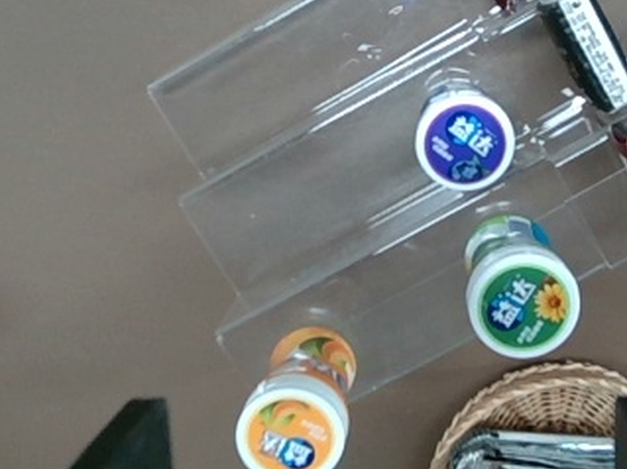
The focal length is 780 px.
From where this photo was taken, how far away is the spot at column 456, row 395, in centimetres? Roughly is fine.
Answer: The camera is 63 cm from the spot at column 456, row 395.
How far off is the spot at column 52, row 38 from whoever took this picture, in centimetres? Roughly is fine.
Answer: About 59 cm from the camera.
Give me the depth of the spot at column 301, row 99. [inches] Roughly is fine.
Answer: Maybe 23 in.
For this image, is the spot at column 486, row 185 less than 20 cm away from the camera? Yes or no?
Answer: No.
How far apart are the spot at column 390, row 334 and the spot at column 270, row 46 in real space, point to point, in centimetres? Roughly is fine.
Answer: Roughly 22 cm in a straight line.
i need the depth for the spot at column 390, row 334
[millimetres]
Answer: Around 562 mm.
